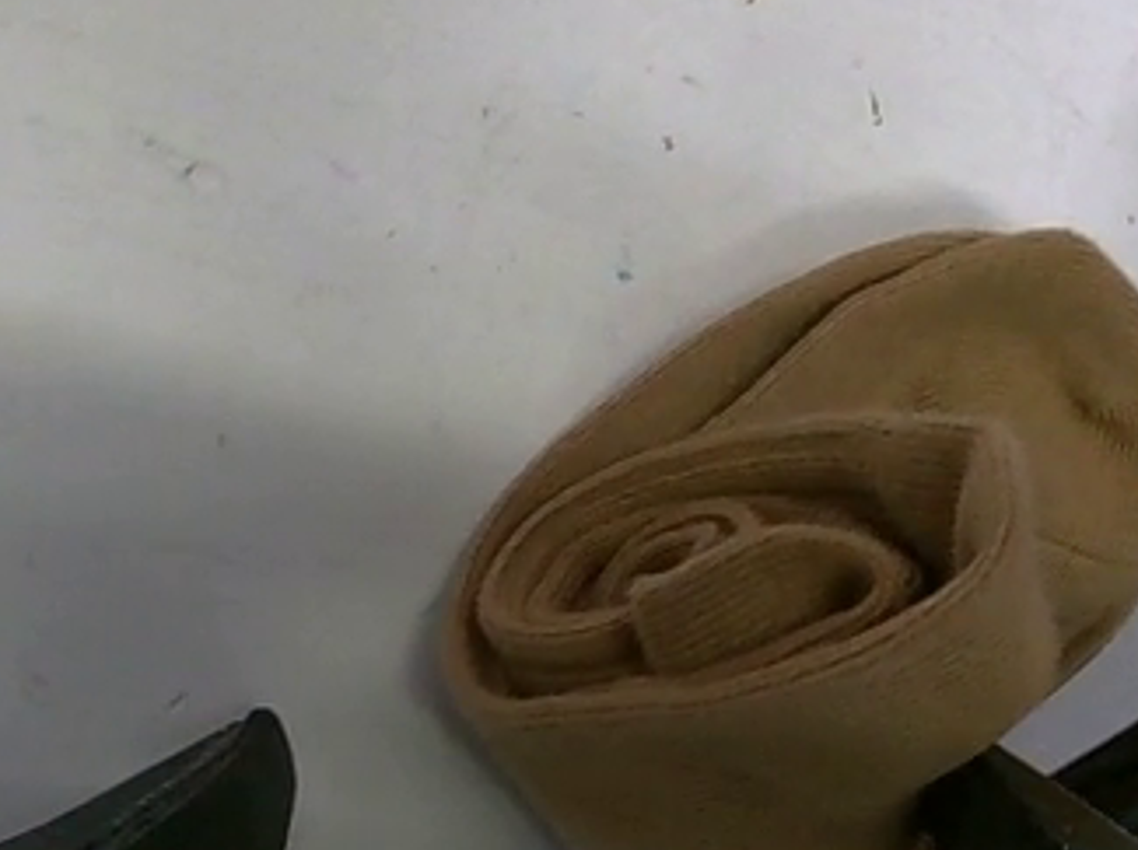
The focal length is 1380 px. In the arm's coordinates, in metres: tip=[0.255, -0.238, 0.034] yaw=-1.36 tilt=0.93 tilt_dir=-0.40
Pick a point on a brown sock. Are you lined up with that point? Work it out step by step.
Brown sock: pixel (856, 526)
Spot straight below the gripper: (605, 759)
Offset right in the image: about 0.022 m
Offset up in the image: about 0.026 m
Image right, in the arm's axes = (cos(yaw), sin(yaw)) = (cos(-1.36), sin(-1.36)) = (0.209, -0.978)
Image up, in the arm's axes = (-sin(yaw), cos(yaw)) = (0.978, 0.209)
Move = offset right * image right + offset up * image up = 0.022 * (0.209, -0.978) + 0.026 * (0.978, 0.209) = (0.030, -0.016) m
Goal = tip + move = (0.255, -0.238) + (0.030, -0.016) = (0.285, -0.254) m
Length of the move = sqrt(0.030^2 + (-0.016)^2) = 0.034 m
Lined up (within 0.02 m)? 0.034 >= 0.02, so no
